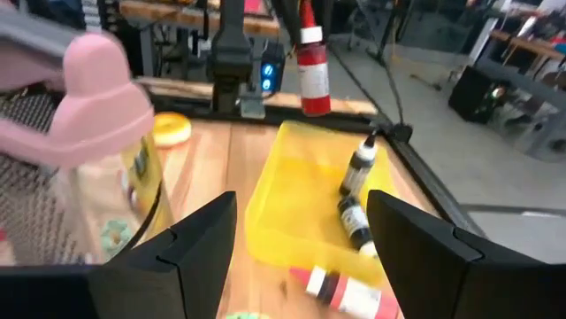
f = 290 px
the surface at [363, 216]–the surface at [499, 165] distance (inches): 106
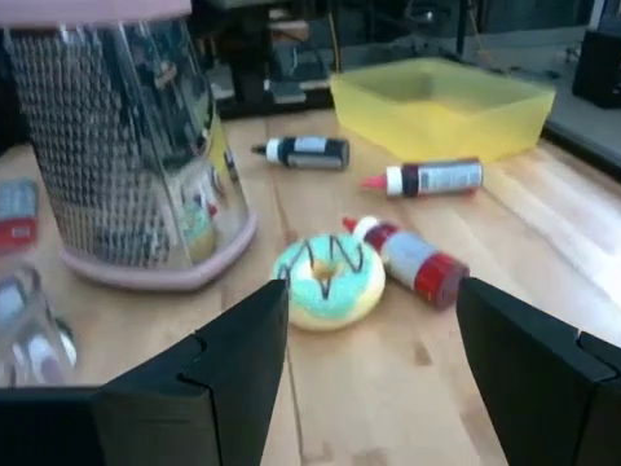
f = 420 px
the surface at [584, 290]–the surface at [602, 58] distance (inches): 140
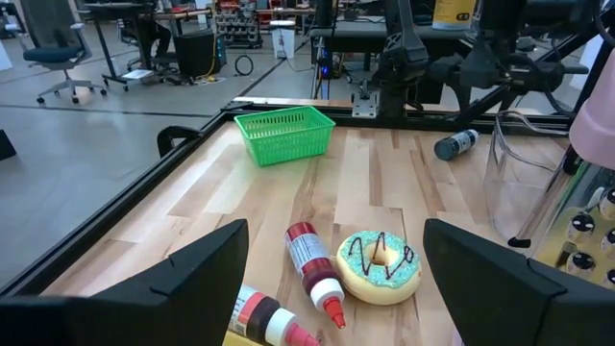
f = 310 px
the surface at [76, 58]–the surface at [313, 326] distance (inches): 163
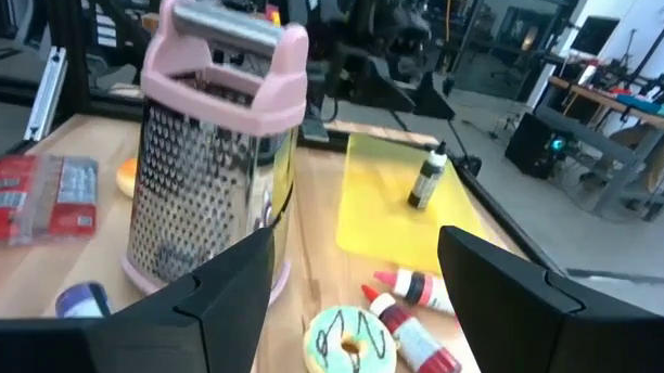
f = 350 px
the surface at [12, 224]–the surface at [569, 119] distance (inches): 155
